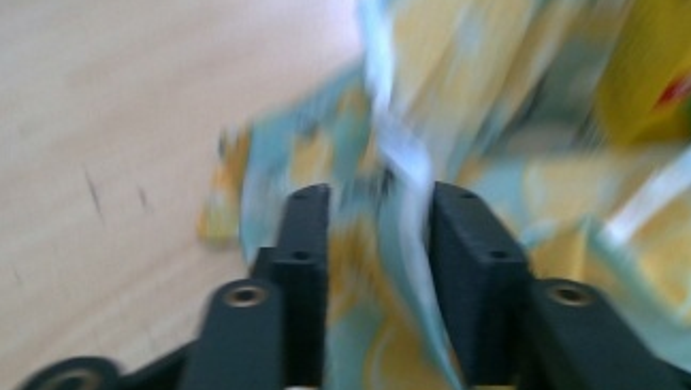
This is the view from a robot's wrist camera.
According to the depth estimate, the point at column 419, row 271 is 95 millimetres from the camera.
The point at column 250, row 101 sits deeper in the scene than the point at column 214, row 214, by 44 millimetres.
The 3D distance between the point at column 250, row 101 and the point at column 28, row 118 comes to 134 millimetres.
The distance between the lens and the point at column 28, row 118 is 264 millimetres.
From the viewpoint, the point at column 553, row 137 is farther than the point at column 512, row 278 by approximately 128 millimetres.
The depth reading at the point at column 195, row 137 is 242 millimetres.
